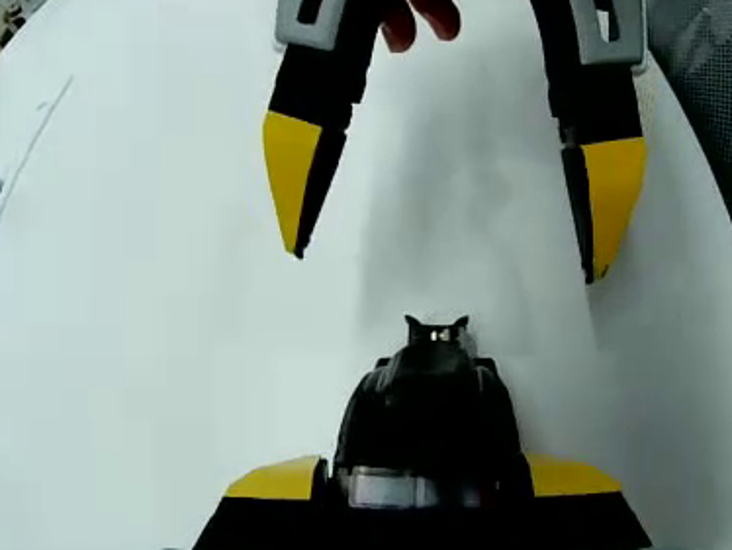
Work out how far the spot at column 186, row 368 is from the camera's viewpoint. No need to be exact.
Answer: Somewhere near 191 millimeters.
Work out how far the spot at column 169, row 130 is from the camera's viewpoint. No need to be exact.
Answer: Around 269 millimeters.
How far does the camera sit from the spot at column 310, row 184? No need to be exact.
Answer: Its depth is about 133 millimeters.
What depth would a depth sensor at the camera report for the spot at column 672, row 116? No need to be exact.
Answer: It's roughly 197 millimeters from the lens.
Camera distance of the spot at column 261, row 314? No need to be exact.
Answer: Somewhere near 195 millimeters.
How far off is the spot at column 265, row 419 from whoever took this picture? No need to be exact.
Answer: Depth: 174 millimeters.
